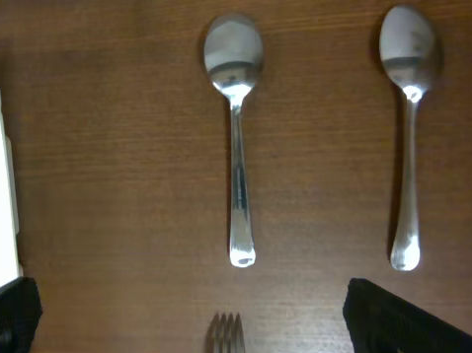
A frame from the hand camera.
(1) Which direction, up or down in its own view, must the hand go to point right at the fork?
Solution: Down
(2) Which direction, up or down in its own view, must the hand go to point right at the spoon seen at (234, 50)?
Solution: Up
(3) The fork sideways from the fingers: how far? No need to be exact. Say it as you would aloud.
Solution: Three centimetres right
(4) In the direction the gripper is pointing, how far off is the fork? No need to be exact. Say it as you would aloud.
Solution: Eleven centimetres
